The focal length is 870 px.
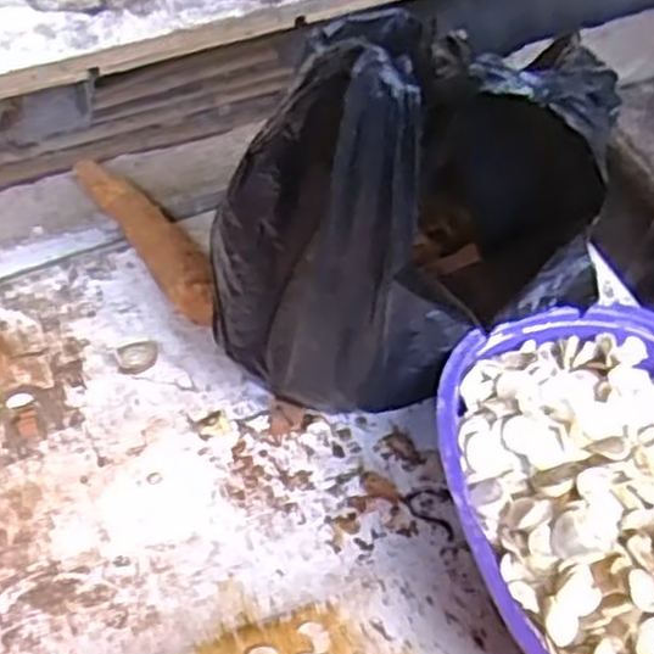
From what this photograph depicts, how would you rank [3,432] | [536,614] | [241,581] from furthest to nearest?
[3,432] → [241,581] → [536,614]

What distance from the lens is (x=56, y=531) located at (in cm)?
57.9

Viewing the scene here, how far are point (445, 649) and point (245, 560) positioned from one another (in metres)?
0.144

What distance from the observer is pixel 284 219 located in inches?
20.40

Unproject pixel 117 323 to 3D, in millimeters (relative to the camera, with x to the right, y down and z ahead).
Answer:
(-170, -2, 698)

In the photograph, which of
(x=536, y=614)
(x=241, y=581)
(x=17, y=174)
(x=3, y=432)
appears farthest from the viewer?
(x=17, y=174)

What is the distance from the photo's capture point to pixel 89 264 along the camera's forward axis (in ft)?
2.422

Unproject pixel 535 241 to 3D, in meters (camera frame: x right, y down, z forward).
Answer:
(0.121, -0.047, 0.544)

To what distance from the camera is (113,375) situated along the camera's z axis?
666 millimetres

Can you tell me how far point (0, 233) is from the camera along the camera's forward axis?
74.4cm

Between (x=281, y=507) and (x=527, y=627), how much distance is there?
0.191 meters

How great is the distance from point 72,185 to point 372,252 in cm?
40.5

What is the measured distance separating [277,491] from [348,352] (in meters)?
0.137

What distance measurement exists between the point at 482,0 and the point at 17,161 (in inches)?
35.25

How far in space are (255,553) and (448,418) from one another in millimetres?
159

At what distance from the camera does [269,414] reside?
0.644 m

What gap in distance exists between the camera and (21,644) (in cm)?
52.4

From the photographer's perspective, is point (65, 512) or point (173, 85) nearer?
point (65, 512)

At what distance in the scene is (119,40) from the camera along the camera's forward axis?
0.872 metres

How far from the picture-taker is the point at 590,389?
61.3 cm

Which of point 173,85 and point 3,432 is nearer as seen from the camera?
point 3,432

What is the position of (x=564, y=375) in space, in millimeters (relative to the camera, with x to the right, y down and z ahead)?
(162, 37, 620)

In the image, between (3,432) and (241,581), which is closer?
(241,581)
